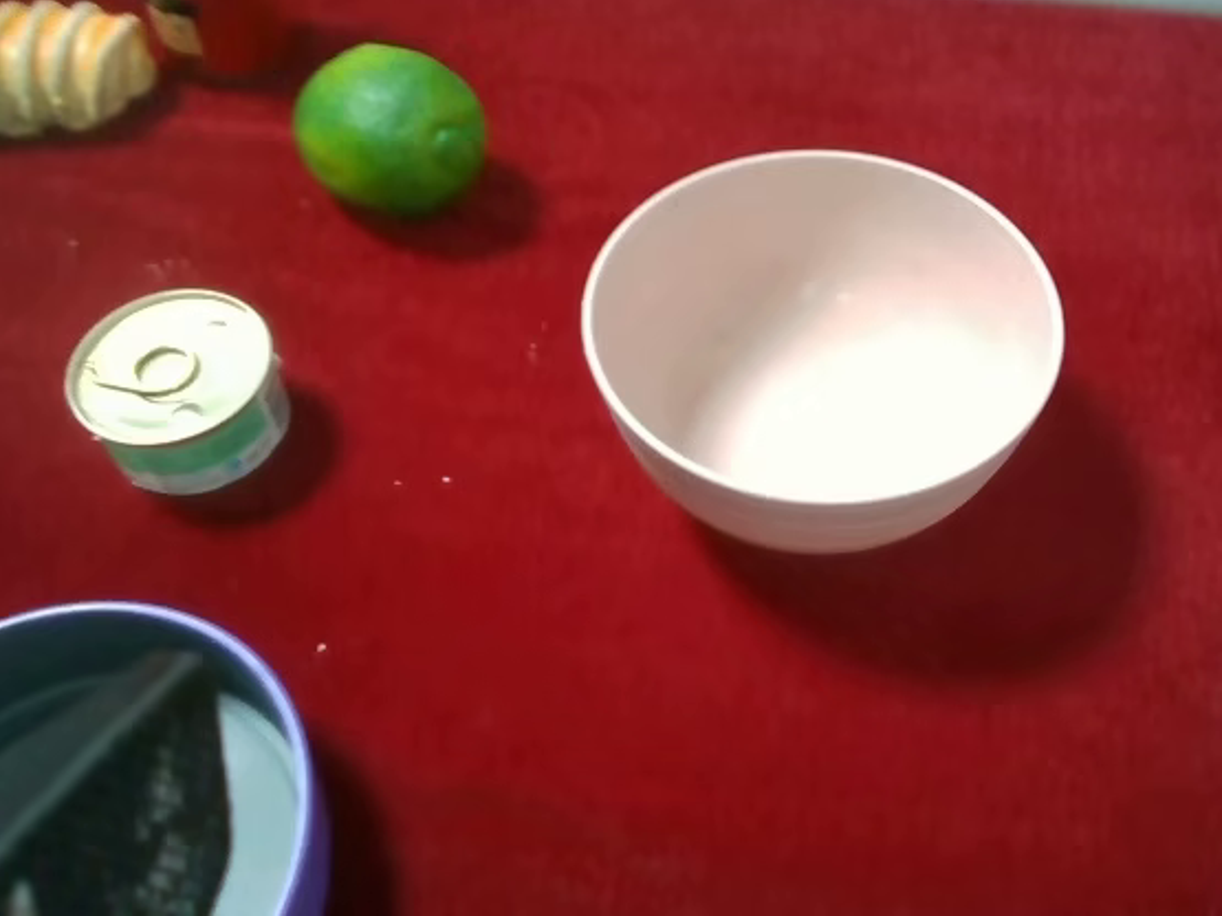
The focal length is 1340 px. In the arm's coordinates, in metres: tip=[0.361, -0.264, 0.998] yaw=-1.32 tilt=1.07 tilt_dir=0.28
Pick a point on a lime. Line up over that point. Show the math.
Lime: at (390, 124)
Going straight down, the gripper lands: below the image
Error right in the image ≈ -0.118 m
Error up in the image ≈ 0.342 m
Image right, in the arm's axes = (cos(yaw), sin(yaw)) = (cos(-1.32), sin(-1.32)) = (0.248, -0.969)
Image up, in the arm's axes = (-sin(yaw), cos(yaw)) = (0.969, 0.248)
Move = error right * image right + error up * image up = -0.118 * (0.248, -0.969) + 0.342 * (0.969, 0.248) = (0.302, 0.199) m
Goal = tip + move = (0.361, -0.264) + (0.302, 0.199) = (0.663, -0.065) m
Length of the move = sqrt(0.302^2 + 0.199^2) = 0.362 m
Lined up already (within 0.02 m)? 0.362 >= 0.02, so no
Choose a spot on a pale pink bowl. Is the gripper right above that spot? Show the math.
Pale pink bowl: at (824, 333)
Going straight down, the gripper lands: below the image
Error right in the image ≈ 0.041 m
Error up in the image ≈ 0.268 m
Image right, in the arm's axes = (cos(yaw), sin(yaw)) = (cos(-1.32), sin(-1.32)) = (0.248, -0.969)
Image up, in the arm's axes = (-sin(yaw), cos(yaw)) = (0.969, 0.248)
Move = error right * image right + error up * image up = 0.041 * (0.248, -0.969) + 0.268 * (0.969, 0.248) = (0.270, 0.027) m
Goal = tip + move = (0.361, -0.264) + (0.270, 0.027) = (0.631, -0.237) m
Length of the move = sqrt(0.270^2 + 0.027^2) = 0.271 m
Lined up (within 0.02 m)? 0.271 >= 0.02, so no
